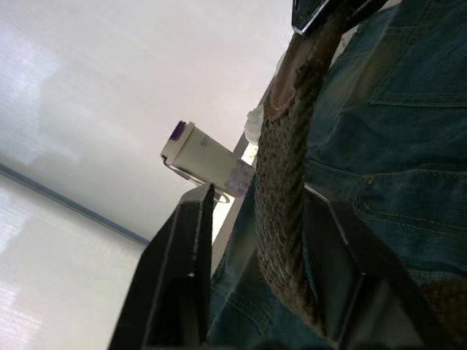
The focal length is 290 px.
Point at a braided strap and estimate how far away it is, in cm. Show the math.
Location: (284, 197)
Edges: (285, 305), (311, 34)
Size in pixels = sqrt((311 - 285)^2 + (305 - 34)^2) = 272 px
Physical size ≈ 7.7 cm
Depth = focal length * physical size / size in pixels = 290 * 7.7 / 272 = 8.2 cm
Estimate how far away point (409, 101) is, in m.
0.262
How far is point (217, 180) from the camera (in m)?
0.510
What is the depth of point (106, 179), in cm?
74.9
